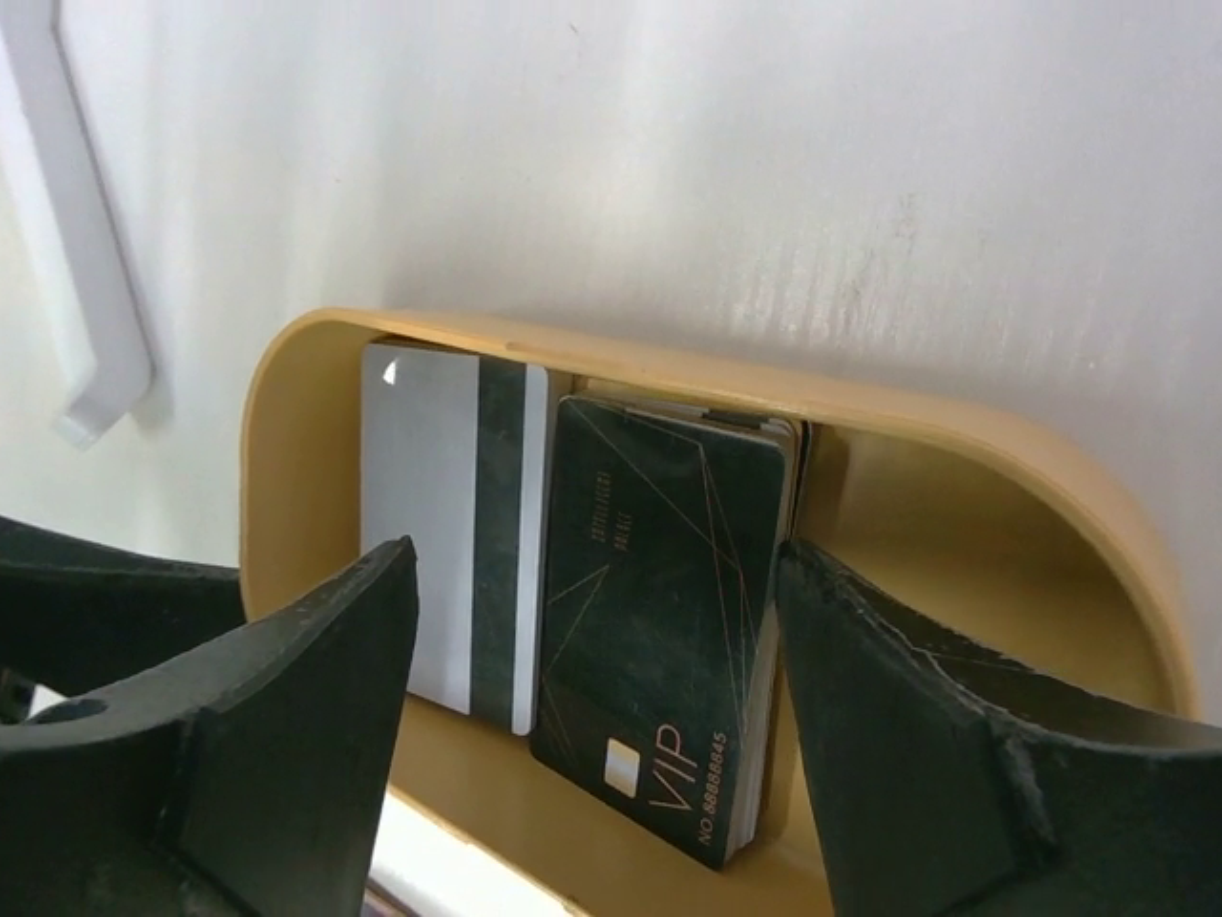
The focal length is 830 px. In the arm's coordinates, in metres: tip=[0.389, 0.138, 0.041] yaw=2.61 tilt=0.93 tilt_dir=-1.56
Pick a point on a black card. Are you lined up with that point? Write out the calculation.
Black card: at (655, 612)
Where the gripper would land if it went straight down: (649, 534)
Error right in the image ≈ 0.001 m
Error up in the image ≈ -0.016 m
Image right, in the arm's axes = (cos(yaw), sin(yaw)) = (cos(2.61), sin(2.61)) = (-0.862, 0.507)
Image up, in the arm's axes = (-sin(yaw), cos(yaw)) = (-0.507, -0.862)
Move = error right × image right + error up × image up = 0.001 × (-0.862, 0.507) + (-0.016) × (-0.507, -0.862) = (0.007, 0.014) m
New position = tip + move = (0.389, 0.138) + (0.007, 0.014) = (0.396, 0.152) m
Distance to move = √(0.007² + 0.014²) = 0.016 m
Lined up (within 0.02 m)? 0.016 < 0.02, so yes
